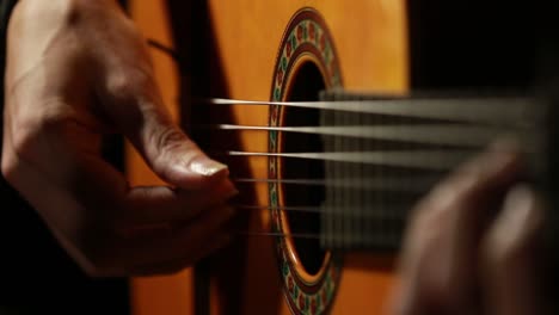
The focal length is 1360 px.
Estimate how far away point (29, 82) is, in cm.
58.4
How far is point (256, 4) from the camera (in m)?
0.56
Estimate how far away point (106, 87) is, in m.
0.57
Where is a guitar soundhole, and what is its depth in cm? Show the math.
Pixel: (303, 167)
Endpoints: (303, 65), (308, 272)
Span in pixels = sqrt((308 - 303)^2 + (272 - 65)^2) = 207 px
True span: about 8.5 cm
Distance = focal length * true span / span in pixels = 1360 * 8.5 / 207 = 55.8 cm
